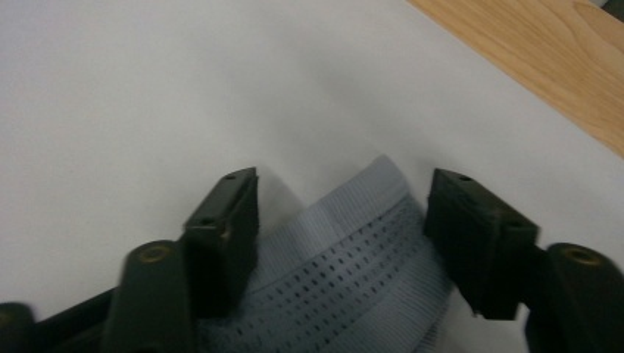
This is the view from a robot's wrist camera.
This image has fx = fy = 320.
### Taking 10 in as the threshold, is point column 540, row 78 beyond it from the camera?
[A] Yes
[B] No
[B] No

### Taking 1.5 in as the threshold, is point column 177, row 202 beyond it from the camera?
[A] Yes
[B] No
[A] Yes

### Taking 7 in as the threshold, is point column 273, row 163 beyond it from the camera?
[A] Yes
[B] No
[B] No

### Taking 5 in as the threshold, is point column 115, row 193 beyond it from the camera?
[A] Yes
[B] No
[B] No

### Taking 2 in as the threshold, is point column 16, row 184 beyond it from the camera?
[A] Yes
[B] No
[A] Yes

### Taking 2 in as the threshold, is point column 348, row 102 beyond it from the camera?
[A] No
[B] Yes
[B] Yes

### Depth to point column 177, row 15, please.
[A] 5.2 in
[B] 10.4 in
[A] 5.2 in

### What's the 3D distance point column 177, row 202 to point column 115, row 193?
0.7 in

